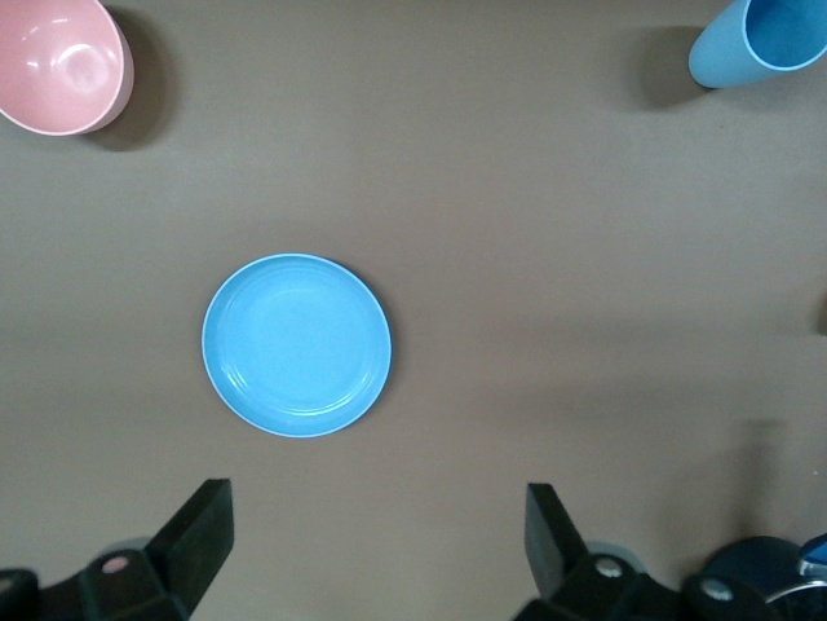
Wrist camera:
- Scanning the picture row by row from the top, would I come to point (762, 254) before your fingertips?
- yes
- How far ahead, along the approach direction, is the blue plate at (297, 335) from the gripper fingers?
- 0.379 metres
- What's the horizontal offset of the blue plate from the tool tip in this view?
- left by 0.114 metres
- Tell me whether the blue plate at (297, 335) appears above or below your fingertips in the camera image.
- above
